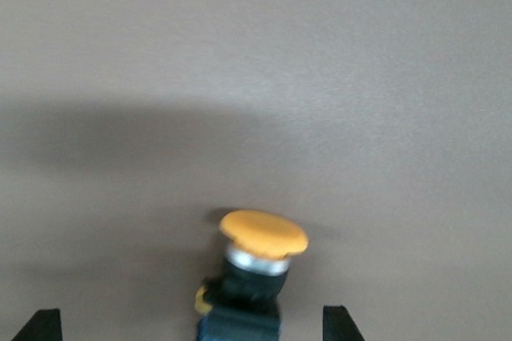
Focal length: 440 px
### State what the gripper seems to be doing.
reaching for a small part

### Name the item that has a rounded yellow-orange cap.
a push button switch

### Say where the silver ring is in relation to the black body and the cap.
The silver ring is between the cap and the black body.

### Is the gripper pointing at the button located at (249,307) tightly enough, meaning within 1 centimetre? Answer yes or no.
No

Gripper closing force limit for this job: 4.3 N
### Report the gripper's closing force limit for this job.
The closing force limit is 4.3 N.

